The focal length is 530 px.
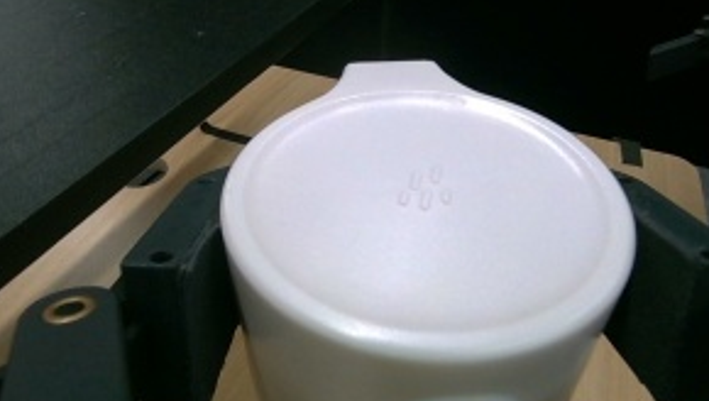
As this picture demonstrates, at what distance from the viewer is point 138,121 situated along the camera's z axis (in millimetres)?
216

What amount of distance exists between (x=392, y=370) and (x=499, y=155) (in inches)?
1.53

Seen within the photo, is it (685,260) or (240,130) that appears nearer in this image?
(685,260)

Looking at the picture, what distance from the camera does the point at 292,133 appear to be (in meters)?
0.088

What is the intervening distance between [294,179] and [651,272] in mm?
53

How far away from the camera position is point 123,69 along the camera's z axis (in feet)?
0.817

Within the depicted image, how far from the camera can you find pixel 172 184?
53.2 cm

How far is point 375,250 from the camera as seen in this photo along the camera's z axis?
7.0 centimetres

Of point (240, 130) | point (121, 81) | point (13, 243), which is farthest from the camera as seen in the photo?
point (240, 130)

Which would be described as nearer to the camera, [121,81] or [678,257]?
[678,257]

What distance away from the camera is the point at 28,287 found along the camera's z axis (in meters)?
0.425

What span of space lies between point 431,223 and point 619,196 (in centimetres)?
2.9

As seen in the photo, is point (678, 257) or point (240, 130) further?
point (240, 130)

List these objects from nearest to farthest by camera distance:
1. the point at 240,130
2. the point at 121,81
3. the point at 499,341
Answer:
the point at 499,341 < the point at 121,81 < the point at 240,130

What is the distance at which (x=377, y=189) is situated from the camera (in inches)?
3.08

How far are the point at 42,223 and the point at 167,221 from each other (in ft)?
0.399

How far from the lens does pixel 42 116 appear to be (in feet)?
0.708

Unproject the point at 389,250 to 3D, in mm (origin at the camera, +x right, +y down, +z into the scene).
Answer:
(5, 6, 70)

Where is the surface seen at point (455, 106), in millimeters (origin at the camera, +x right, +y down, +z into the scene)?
(18, -17, 93)

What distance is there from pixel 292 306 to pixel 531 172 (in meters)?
0.041

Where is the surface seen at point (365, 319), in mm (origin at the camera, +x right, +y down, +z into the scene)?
(1, 14, 63)

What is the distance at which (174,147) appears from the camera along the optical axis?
57.8cm

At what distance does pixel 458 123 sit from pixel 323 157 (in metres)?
0.024
